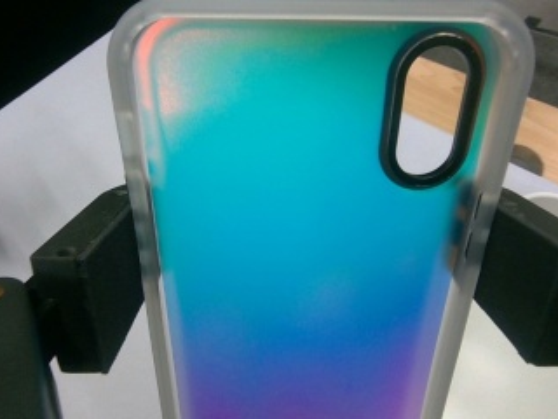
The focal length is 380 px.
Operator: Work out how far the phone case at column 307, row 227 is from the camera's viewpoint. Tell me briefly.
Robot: Maybe 9 centimeters.
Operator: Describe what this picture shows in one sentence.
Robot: A phone case with a frosted clear rim and a teal, blue and purple back is held upright between two black gripper fingers.
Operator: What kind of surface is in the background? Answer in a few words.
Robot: A plain white surface
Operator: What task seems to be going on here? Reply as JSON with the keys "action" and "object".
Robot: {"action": "gripping", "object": "phone case"}
